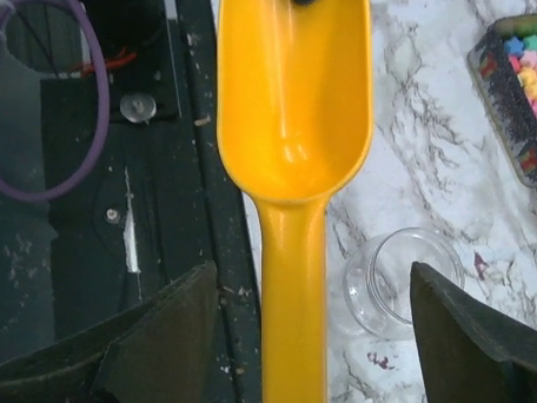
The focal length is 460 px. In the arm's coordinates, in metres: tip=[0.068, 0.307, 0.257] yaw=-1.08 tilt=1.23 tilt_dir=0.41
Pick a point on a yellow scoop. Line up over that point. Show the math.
Yellow scoop: at (294, 64)
Spot straight below the gripper: (303, 285)
Gap right in the image ≈ -0.007 m
Gap up in the image ≈ 0.090 m
Image right, in the arm's axes = (cos(yaw), sin(yaw)) = (cos(-1.08), sin(-1.08)) = (0.471, -0.882)
Image up, in the arm's axes = (-sin(yaw), cos(yaw)) = (0.882, 0.471)
Move = gap right · image right + gap up · image up = -0.007 · (0.471, -0.882) + 0.090 · (0.882, 0.471) = (0.076, 0.049) m
Goal = tip + move = (0.068, 0.307) + (0.076, 0.049) = (0.144, 0.356) m
Length of the move = √(0.076² + 0.049²) = 0.090 m
Already lined up (within 0.02 m)? 0.090 ≥ 0.02, so no
